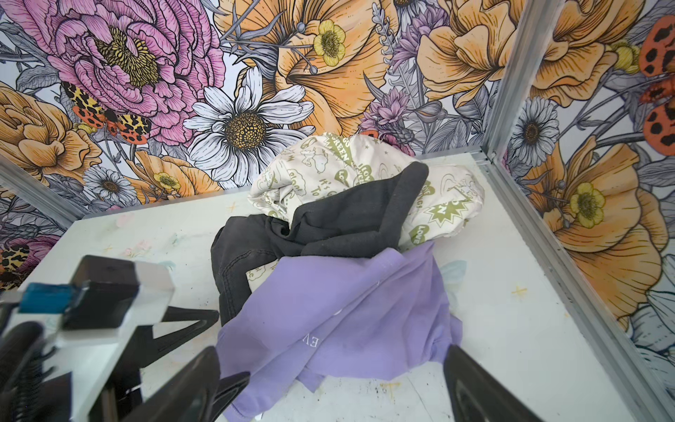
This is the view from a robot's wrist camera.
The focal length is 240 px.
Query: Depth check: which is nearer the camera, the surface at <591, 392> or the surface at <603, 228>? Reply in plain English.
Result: The surface at <591, 392> is nearer the lens.
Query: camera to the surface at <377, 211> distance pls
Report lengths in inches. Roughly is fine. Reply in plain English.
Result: Depth: 13 inches.
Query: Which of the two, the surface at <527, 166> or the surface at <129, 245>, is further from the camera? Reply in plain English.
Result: The surface at <129, 245> is more distant.
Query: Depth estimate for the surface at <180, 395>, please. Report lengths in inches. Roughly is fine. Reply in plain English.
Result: The depth is 3 inches.
